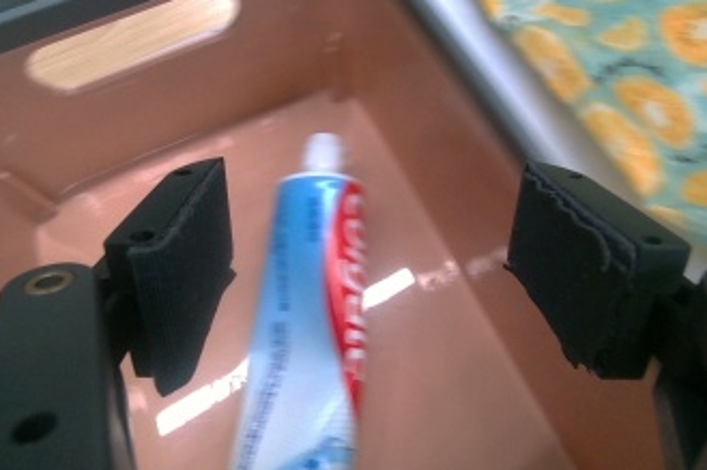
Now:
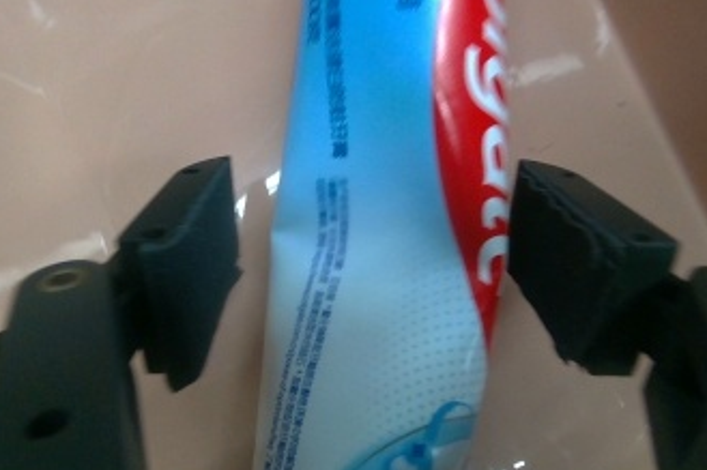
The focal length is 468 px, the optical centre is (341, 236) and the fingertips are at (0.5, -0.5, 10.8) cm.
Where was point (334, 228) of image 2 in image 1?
[281, 349]
